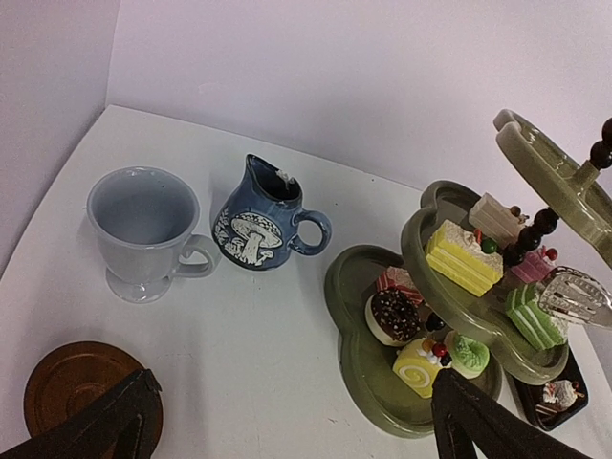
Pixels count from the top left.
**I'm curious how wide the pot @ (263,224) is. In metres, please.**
About 0.112 meters across.

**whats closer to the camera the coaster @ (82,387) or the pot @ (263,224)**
The coaster is closer to the camera.

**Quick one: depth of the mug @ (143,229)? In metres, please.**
Maybe 0.268 meters.

